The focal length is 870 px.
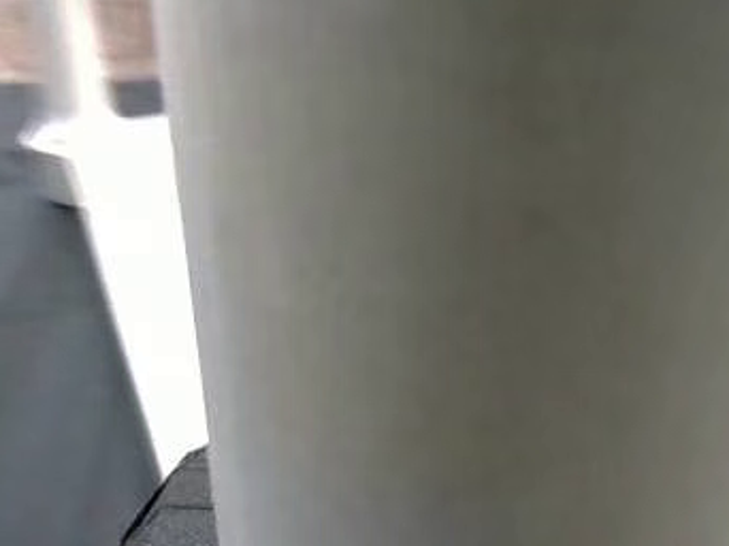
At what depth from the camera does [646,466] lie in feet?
0.172

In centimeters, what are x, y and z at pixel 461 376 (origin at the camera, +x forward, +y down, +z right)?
(5.1, 0.6, 0.6)

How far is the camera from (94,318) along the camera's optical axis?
1.232ft

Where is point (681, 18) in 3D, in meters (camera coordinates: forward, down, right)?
(0.045, -0.013, 0.016)

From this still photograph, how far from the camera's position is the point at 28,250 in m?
0.427

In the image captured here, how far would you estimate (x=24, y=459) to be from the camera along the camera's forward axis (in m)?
0.306

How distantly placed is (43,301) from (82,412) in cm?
8.5

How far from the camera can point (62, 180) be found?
45.7 centimetres

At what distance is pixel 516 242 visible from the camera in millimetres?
48

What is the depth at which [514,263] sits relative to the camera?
48 millimetres

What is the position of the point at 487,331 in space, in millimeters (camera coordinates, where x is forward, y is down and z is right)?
(50, 3, 7)

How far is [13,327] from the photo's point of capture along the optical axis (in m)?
0.374

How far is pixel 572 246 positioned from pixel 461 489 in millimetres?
17

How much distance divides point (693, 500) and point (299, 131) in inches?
1.32

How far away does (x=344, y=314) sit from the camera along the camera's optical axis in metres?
0.052
